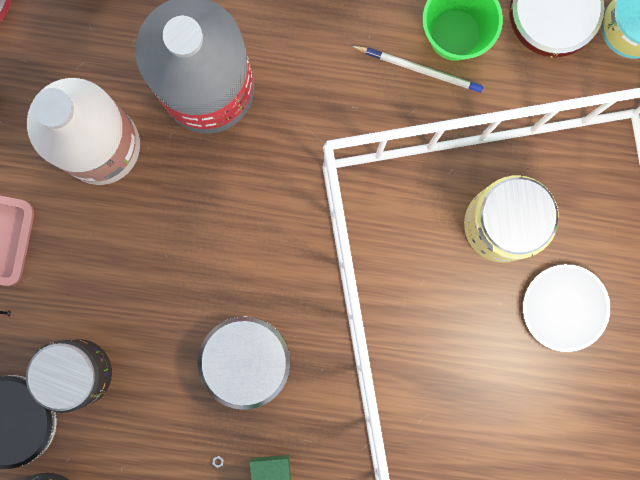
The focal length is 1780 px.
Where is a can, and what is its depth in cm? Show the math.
Pixel: (244, 362)
Endpoints: (198, 363), (290, 363)
Span in pixels = 290 - 198 = 92 px
True span ≈ 8.4 cm
Distance = focal length × true span / span in pixels = 1780 × 8.4 / 92 = 162.5 cm
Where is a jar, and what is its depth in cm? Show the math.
Pixel: (68, 375)
Endpoints: (57, 341), (79, 407)
Span in pixels = √((79 - 57)² + (407 - 341)²) = 70 px
True span ≈ 6.0 cm
Distance = focal length × true span / span in pixels = 1780 × 6.0 / 70 = 152.6 cm
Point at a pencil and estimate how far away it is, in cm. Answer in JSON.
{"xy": [421, 69], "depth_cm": 166.8}
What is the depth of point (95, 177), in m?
1.587
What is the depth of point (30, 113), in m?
1.477
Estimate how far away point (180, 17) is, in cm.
136.3
